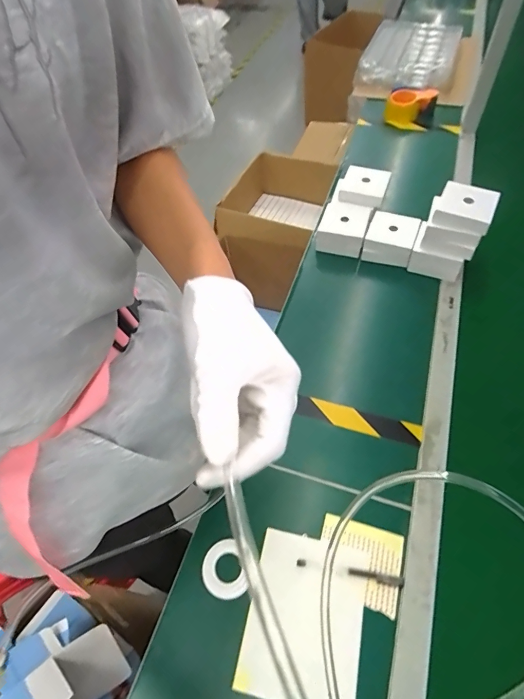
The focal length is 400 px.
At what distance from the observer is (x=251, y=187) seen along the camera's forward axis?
6.811 feet

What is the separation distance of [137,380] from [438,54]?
81.22 inches

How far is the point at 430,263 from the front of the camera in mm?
848

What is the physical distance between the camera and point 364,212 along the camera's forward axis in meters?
0.938

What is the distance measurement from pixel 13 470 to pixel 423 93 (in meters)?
1.617

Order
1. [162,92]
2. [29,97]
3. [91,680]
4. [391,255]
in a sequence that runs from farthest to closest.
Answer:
[391,255] > [91,680] > [162,92] > [29,97]

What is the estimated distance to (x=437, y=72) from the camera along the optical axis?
5.536 feet

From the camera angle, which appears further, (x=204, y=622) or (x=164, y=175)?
(x=204, y=622)

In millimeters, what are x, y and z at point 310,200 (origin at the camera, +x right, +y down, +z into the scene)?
(233, -718, 1931)

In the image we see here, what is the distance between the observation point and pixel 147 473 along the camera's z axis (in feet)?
1.397

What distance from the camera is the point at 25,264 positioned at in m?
0.249

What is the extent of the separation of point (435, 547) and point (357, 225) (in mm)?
660

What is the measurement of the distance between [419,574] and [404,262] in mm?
604

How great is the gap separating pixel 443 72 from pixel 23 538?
2032 millimetres

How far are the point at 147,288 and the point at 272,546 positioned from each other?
40.8 centimetres

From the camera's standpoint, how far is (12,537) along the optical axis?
0.375m

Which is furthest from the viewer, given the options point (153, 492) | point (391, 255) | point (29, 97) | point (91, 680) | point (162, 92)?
point (391, 255)

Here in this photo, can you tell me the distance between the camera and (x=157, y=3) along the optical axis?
0.304 metres

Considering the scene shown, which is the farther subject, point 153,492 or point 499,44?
point 499,44

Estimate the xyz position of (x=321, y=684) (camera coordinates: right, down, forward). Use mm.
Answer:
(74, 413, 496)

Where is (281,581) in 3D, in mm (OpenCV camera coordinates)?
(28, 326, 565)

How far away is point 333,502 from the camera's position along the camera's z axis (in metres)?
0.614

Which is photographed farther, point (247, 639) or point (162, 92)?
point (247, 639)
